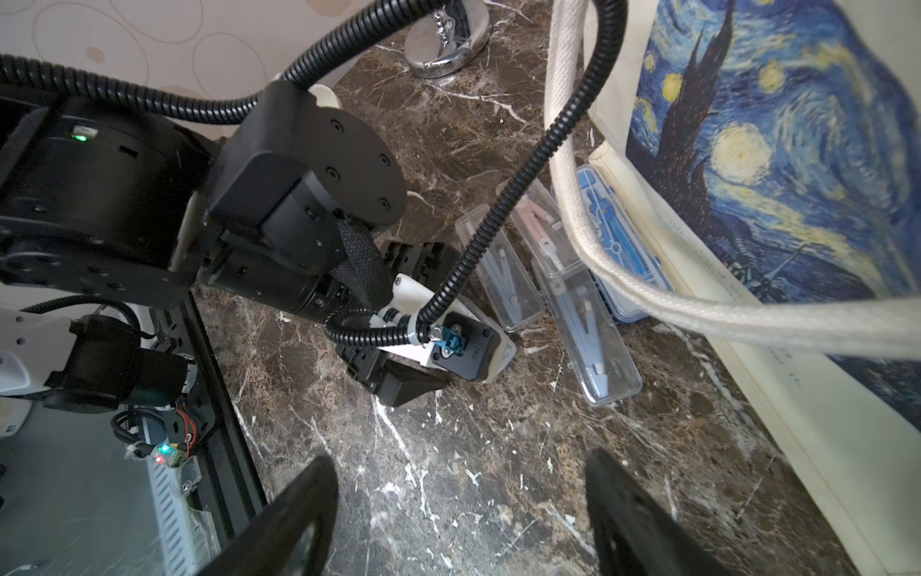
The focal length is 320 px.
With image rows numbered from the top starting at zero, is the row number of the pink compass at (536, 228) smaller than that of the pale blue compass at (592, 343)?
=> Yes.
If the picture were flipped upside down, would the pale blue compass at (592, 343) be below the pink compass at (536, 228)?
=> No.
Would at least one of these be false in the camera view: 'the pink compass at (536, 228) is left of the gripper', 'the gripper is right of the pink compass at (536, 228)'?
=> Yes.
